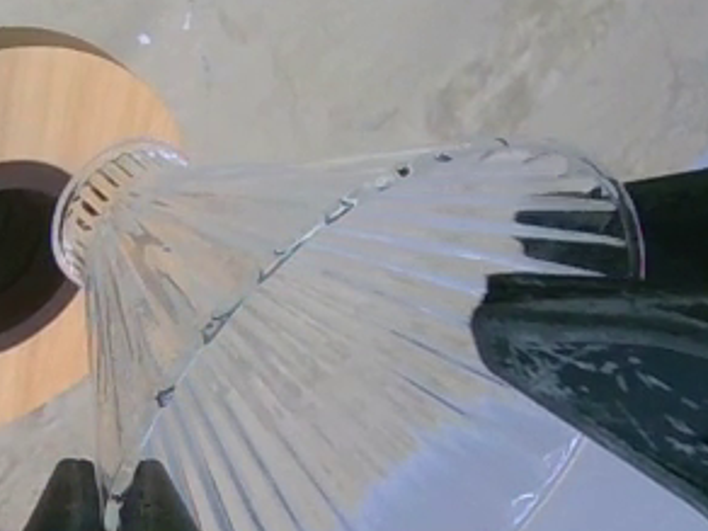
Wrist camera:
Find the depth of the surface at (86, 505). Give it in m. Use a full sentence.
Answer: The range from the camera to the surface at (86, 505) is 0.109 meters.
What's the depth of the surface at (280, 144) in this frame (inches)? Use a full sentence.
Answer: Relative to the camera, the surface at (280, 144) sits at a depth of 21.0 inches.
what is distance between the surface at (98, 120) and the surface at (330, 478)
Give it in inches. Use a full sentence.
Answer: distance from the surface at (98, 120) to the surface at (330, 478) is roughly 4.7 inches
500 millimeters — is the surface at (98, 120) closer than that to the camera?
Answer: yep
